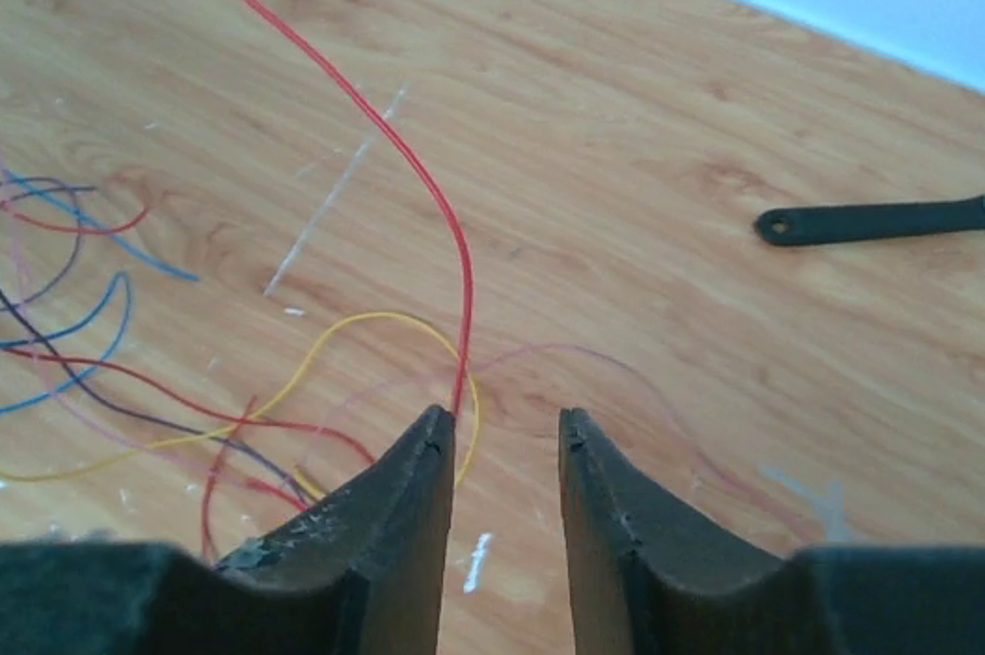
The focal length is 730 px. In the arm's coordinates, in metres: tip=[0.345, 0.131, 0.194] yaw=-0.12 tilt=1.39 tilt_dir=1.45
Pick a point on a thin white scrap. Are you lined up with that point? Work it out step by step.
Thin white scrap: at (485, 538)
Where the gripper would land if it went straight down: (489, 590)
Gap right in the image: about -0.003 m
Gap up in the image: about 0.022 m
Image right, in the arm's axes = (cos(yaw), sin(yaw)) = (cos(-0.12), sin(-0.12)) = (0.993, -0.120)
Image up, in the arm's axes = (-sin(yaw), cos(yaw)) = (0.120, 0.993)
Move = gap right * image right + gap up * image up = -0.003 * (0.993, -0.120) + 0.022 * (0.120, 0.993) = (0.000, 0.022) m
Target = tip + move = (0.345, 0.131) + (0.000, 0.022) = (0.345, 0.153) m
Distance to move = sqrt(0.000^2 + 0.022^2) = 0.022 m
Lined up (within 0.02 m)? 0.022 >= 0.02, so no
